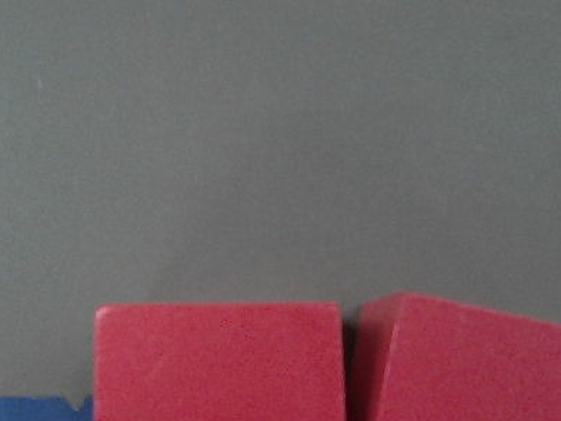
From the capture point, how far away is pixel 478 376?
0.144 metres

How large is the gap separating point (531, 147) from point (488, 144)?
1.2cm

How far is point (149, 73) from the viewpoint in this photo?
193 millimetres

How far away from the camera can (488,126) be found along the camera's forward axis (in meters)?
0.194

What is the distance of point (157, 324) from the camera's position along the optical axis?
0.463ft

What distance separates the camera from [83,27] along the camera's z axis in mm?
195

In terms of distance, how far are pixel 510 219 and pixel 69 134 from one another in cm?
12.7

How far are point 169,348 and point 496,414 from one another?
0.232ft

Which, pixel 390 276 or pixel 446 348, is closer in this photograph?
pixel 446 348

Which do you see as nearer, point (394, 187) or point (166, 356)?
point (166, 356)

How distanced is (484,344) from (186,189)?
0.090 metres

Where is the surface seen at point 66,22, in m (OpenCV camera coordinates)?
(-0.063, -0.056, 0.195)

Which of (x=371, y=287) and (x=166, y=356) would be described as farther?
(x=371, y=287)

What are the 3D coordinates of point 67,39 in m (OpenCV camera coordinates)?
(-0.063, -0.050, 0.194)

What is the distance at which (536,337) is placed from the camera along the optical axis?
14.6cm

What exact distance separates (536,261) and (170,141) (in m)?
0.107

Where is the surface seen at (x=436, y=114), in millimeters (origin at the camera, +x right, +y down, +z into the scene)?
(44, -27, 194)

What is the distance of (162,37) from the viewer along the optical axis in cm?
19.5

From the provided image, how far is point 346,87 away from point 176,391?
10.1cm

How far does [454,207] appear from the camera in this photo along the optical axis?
0.190 m

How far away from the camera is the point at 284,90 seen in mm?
194
